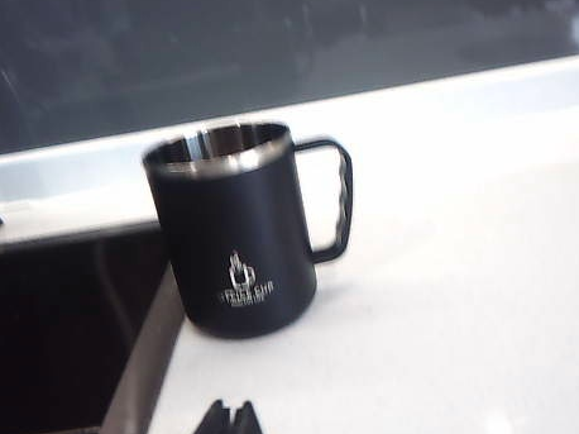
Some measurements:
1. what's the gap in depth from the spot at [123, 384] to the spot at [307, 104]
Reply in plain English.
Along the optical axis, the spot at [307, 104] is offset behind the spot at [123, 384] by 30 cm.
